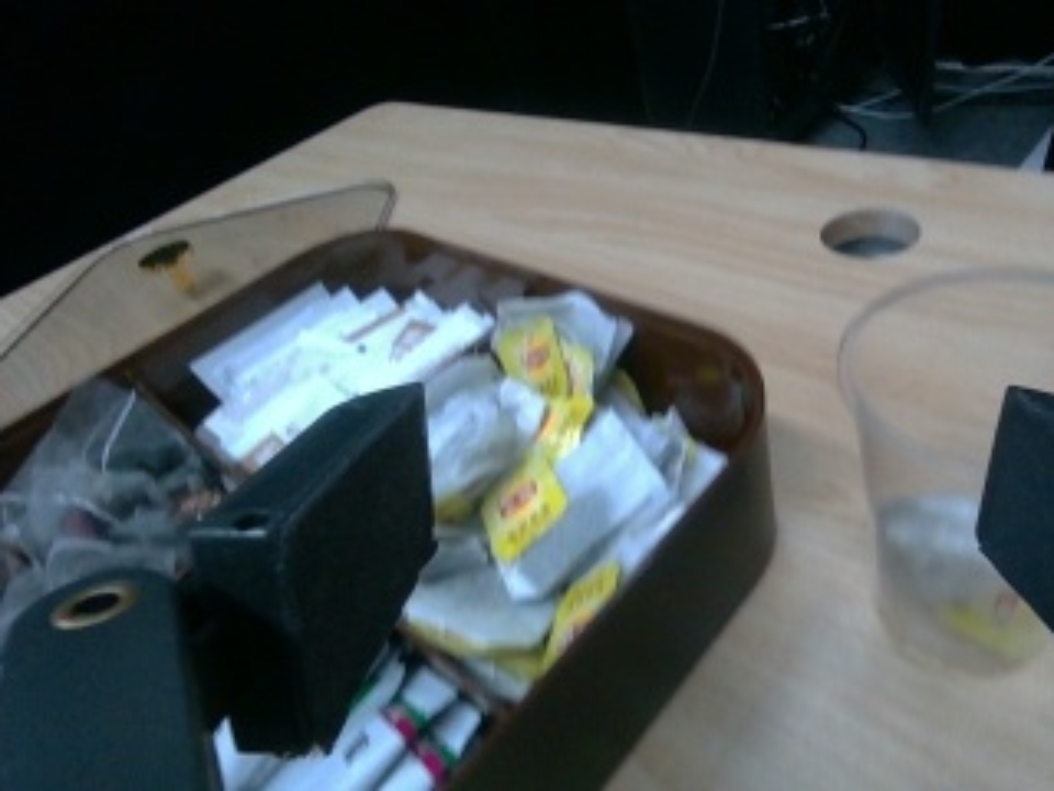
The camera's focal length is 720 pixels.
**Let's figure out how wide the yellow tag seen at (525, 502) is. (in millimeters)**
Looks like 27mm.

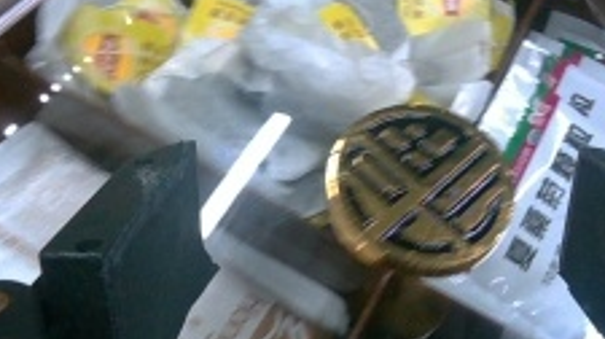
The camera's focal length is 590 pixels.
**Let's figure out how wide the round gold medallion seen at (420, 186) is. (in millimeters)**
Looks like 32mm.

